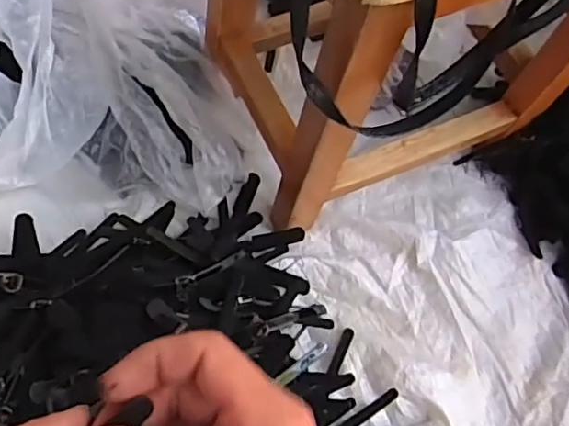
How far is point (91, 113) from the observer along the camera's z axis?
0.620m

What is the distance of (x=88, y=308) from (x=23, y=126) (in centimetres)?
19.9

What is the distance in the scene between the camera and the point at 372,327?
0.646 m

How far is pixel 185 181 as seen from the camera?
602mm

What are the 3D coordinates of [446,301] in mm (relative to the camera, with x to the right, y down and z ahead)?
(167, 91, 661)

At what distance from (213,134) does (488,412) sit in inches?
15.26

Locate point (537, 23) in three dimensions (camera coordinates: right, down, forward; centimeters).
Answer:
(17.0, -13.0, 41.6)

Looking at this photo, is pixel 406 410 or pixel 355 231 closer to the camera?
pixel 406 410

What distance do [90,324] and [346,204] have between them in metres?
0.326

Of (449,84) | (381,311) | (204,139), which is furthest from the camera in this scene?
(381,311)

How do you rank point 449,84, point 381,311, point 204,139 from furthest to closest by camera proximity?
point 381,311
point 204,139
point 449,84

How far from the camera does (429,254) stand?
66.9 cm

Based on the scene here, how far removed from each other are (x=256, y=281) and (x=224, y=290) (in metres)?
0.044

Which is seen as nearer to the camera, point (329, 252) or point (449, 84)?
point (449, 84)

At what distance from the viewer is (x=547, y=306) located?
692 mm

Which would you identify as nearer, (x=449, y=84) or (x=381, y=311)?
(x=449, y=84)

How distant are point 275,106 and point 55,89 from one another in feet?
0.752

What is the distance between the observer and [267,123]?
1.933 ft

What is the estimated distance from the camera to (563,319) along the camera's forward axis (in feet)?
2.252

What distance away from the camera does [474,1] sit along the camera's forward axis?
385 millimetres

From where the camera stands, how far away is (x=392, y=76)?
2.277ft

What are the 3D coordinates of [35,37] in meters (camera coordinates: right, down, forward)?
(-0.261, -0.184, 0.595)

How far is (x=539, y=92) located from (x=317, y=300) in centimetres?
31.5
